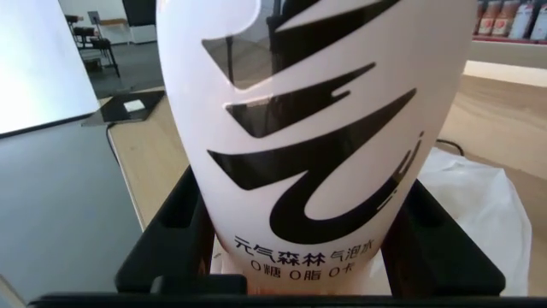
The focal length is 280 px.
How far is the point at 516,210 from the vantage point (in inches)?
10.28

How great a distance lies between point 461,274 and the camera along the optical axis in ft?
0.217

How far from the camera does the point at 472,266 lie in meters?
0.068

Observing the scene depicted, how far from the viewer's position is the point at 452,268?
0.221 ft

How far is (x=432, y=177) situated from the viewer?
0.349 m

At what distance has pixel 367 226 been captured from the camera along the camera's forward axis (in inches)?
2.92

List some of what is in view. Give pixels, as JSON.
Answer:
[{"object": "bottle", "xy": [308, 128]}]

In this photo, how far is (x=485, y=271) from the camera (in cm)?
6.7

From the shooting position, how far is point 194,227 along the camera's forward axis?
0.266 ft
